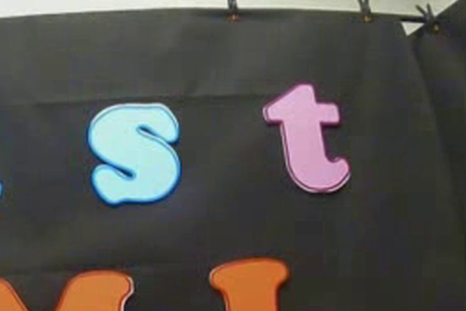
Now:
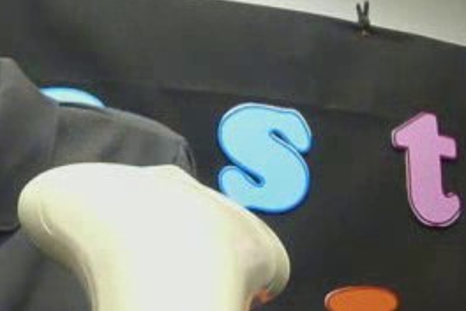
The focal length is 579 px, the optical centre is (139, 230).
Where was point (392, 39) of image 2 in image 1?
[265, 18]
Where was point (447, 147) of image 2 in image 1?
[328, 114]
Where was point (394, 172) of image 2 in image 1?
[271, 146]
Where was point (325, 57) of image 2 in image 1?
[194, 47]
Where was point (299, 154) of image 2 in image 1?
[168, 145]
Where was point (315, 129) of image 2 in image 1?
[182, 119]
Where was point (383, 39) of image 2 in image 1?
[255, 19]
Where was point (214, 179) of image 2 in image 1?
[87, 179]
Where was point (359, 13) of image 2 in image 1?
out of view
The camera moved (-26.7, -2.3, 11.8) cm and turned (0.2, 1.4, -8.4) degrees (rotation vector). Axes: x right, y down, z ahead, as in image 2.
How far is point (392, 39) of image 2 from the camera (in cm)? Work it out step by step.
Match in image 1: (265, 18)
Lens distortion: too large to triangulate
Estimated depth ≈ 133.3 cm
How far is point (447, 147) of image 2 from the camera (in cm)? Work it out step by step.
Match in image 1: (328, 114)
Lens distortion: too large to triangulate
Estimated depth ≈ 125.2 cm
